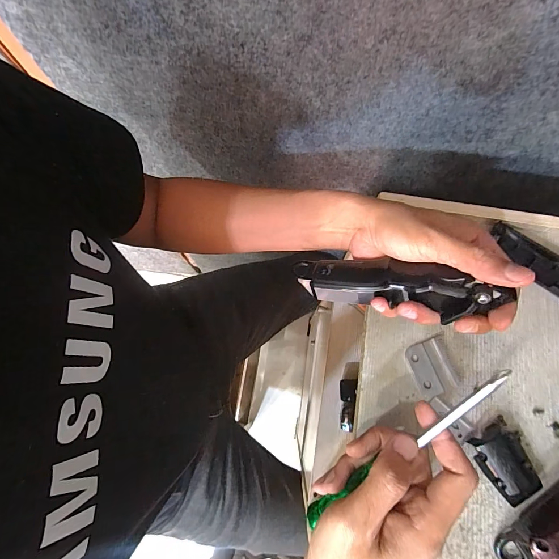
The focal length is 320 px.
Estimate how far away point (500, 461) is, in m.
0.253
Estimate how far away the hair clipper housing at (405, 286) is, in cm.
26.3
